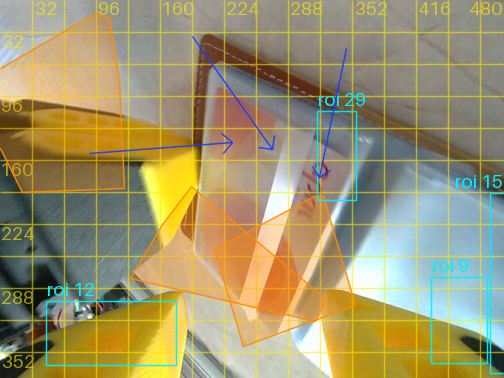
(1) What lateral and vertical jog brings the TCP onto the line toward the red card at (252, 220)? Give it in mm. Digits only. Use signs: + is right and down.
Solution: (0, -14)
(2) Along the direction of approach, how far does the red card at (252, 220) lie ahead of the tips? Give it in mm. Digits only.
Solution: 27
